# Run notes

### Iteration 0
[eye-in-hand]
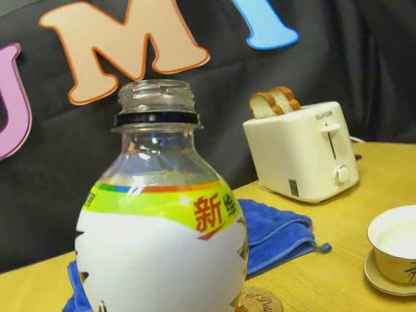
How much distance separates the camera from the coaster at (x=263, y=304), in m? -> 0.214 m
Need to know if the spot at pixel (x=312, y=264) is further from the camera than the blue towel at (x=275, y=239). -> nope
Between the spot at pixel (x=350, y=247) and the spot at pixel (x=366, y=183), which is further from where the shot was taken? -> the spot at pixel (x=366, y=183)
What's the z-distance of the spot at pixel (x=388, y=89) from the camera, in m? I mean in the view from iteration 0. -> 0.931 m

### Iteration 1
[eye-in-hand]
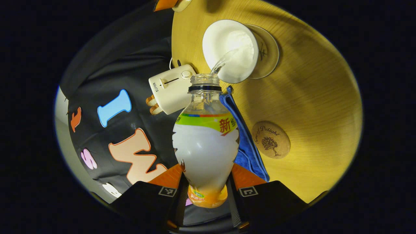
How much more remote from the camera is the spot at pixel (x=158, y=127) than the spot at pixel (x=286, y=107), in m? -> 0.470 m
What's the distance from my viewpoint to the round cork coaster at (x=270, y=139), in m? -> 0.184 m
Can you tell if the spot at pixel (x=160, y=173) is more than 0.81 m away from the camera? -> nope
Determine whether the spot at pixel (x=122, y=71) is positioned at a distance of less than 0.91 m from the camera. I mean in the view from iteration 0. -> yep
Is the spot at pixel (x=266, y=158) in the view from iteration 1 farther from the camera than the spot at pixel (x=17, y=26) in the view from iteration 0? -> nope
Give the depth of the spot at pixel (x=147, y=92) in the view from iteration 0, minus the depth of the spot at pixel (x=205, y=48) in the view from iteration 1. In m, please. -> -0.032 m
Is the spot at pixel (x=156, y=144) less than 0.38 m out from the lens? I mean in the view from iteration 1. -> nope
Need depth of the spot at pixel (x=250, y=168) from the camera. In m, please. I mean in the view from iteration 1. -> 0.276 m
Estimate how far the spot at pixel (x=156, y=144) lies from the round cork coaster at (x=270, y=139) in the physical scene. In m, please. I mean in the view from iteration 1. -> 0.603 m
